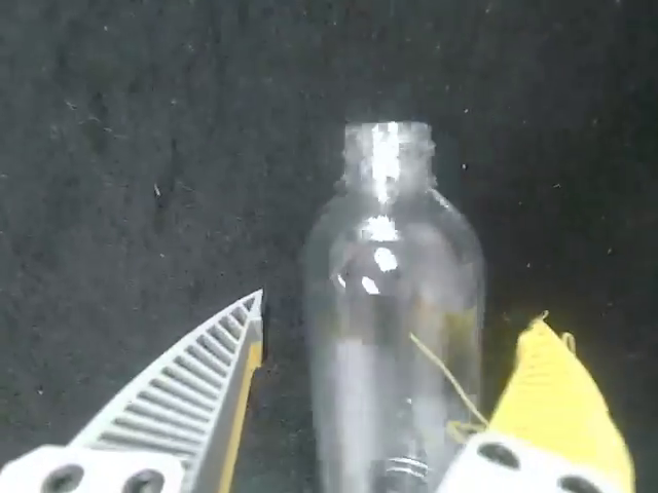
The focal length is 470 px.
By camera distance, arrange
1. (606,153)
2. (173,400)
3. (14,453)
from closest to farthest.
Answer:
1. (173,400)
2. (606,153)
3. (14,453)

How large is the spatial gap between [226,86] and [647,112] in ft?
0.361

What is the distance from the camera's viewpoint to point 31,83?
0.135 m

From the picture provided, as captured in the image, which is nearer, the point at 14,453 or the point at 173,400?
the point at 173,400

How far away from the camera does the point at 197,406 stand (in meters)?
0.092

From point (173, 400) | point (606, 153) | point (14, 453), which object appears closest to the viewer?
point (173, 400)

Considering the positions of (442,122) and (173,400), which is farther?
(442,122)

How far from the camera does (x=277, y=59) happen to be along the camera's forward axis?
12.6 centimetres

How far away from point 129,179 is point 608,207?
0.444 ft

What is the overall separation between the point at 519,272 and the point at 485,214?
2.0cm

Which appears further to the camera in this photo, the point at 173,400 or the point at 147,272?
the point at 147,272

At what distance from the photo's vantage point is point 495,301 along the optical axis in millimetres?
136

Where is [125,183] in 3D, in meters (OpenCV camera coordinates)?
(-0.057, -0.017, 0.140)

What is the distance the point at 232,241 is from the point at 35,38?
0.260ft

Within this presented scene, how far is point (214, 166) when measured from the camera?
13.6cm

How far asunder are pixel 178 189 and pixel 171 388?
0.212 feet

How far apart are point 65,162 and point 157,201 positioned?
0.098 ft

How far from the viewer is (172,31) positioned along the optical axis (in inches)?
5.00

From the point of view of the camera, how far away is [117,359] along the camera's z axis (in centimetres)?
15.7

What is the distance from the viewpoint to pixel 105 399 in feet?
0.529

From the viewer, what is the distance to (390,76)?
0.124m

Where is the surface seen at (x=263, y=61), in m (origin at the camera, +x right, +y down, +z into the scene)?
(-0.015, -0.049, 0.126)

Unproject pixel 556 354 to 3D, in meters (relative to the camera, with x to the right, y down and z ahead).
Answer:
(0.055, 0.026, 0.108)
